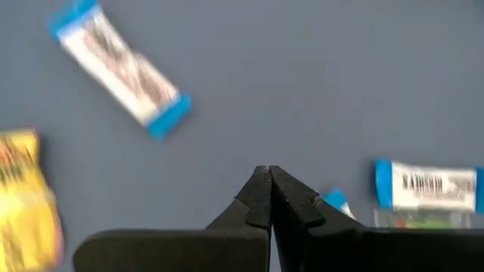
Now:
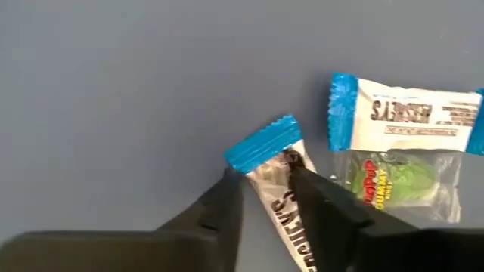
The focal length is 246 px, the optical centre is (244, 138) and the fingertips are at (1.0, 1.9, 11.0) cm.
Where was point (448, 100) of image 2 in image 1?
[454, 176]
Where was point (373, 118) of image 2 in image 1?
[404, 186]
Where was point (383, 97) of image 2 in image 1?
[408, 174]
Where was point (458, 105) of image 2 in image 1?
[462, 179]
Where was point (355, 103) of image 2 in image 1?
[391, 177]
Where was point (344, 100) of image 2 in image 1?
[384, 175]
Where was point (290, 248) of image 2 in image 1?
out of view
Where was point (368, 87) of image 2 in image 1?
[398, 168]
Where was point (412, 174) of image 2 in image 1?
[434, 227]
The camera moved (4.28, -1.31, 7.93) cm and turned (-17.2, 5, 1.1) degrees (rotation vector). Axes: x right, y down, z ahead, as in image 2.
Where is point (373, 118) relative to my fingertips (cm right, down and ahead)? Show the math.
Match in image 1: (404, 186)
Lens distortion: small, but there's too little parallax to triangulate reliably
Depth ≈ 10.4 cm
Right of the camera = (x − centre x) × depth ÷ focal length = (373 − 244) × 10.4 ÷ 246 = 5.5 cm
Down from the camera = (y − centre y) × depth ÷ focal length = (118 − 138) × 10.4 ÷ 246 = -0.8 cm
From the fingertips = (right, down, depth) − fingertips = (5.5, -0.8, 10.4) − (1.0, 1.9, 11.0) = (4.5, -2.7, -0.6) cm
Would closing now pinch that exact spot? no
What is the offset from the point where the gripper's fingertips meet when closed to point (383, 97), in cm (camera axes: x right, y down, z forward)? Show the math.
Match in image 1: (408, 174)
Lens distortion: small
With the camera's turn undone = (408, 174) rotated by (17.2, -5, -1.1) degrees = (379, 97)
Disparity in x = 379 − 383 = -4 px, too small to triangulate
Depth ≈ 10.4 cm
Right of the camera = (x − centre x) × depth ÷ focal length = (383 − 244) × 10.4 ÷ 246 = 5.9 cm
Down from the camera = (y − centre y) × depth ÷ focal length = (97 − 138) × 10.4 ÷ 246 = -1.7 cm
From the fingertips = (right, down, depth) − fingertips = (5.9, -1.7, 10.4) − (1.0, 1.9, 11.0) = (4.9, -3.6, -0.6) cm
Would closing now pinch that exact spot? no
